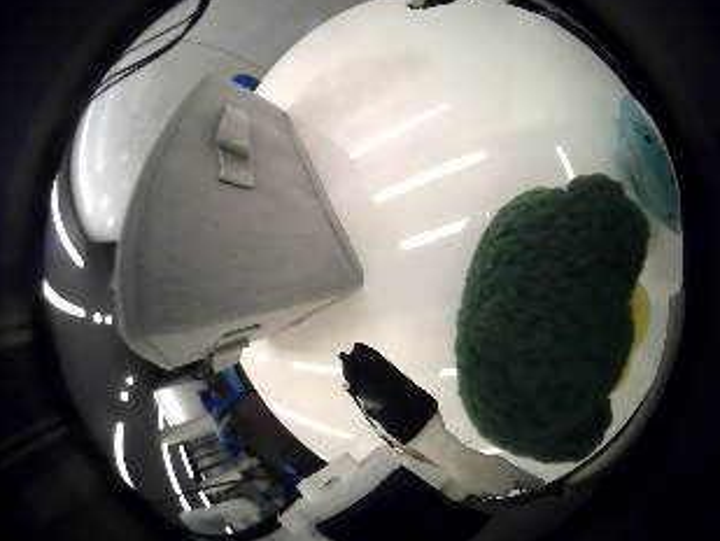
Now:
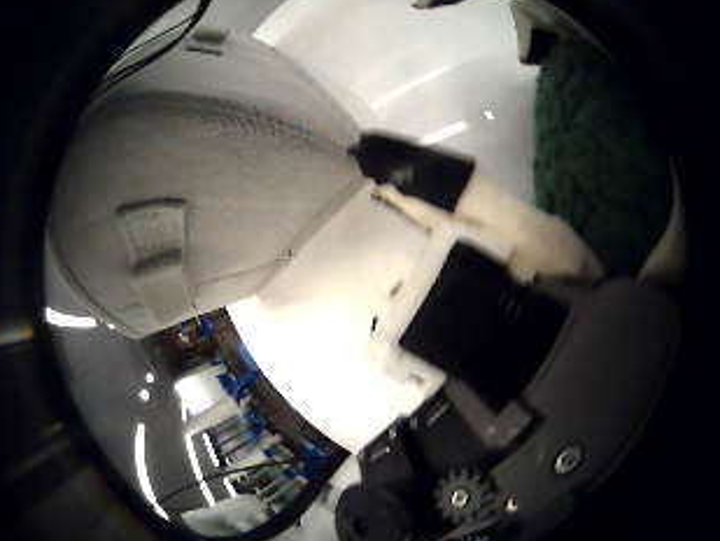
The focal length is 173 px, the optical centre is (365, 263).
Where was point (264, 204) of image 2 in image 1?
[296, 313]
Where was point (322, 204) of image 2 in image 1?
[328, 302]
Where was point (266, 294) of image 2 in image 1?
[275, 340]
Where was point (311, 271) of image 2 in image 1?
[315, 334]
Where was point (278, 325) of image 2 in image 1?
[283, 363]
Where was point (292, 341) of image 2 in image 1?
[295, 377]
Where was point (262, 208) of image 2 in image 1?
[294, 315]
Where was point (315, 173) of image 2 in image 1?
[326, 299]
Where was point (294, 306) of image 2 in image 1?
[300, 353]
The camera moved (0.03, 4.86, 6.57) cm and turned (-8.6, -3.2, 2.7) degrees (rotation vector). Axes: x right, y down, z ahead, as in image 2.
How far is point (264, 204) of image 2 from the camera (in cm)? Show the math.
In image 1: (296, 313)
Lens distortion: too large to triangulate
Estimated depth ≈ 6.9 cm
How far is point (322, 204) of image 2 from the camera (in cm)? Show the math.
In image 1: (328, 302)
Lens distortion: small
Corrected for the turn = (328, 302) rotated by (8.6, 3.2, -2.7) degrees = (340, 277)
Shift in y = 277 − 204 = 73 px
Pixels from centre = 277 − 263 = 14 px
Depth = (focal length × move down − pixels from centre × move ahead) / shift = (173 × 4.86 − 14 × 6.57) / 73 = (840.78 − 91.98) / 73 = 748.8 / 73 = 10.3 cm
